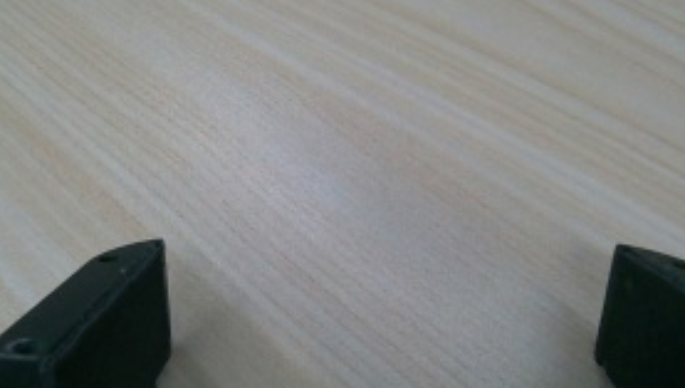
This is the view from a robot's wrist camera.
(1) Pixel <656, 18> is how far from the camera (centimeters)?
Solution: 15.2
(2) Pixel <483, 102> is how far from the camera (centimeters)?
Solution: 13.5
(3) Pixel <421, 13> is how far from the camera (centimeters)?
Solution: 15.2
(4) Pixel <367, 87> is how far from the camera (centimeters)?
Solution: 13.8
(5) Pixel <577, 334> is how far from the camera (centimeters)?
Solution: 10.4
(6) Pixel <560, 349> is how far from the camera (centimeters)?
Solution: 10.3
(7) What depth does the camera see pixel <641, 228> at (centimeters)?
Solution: 11.7
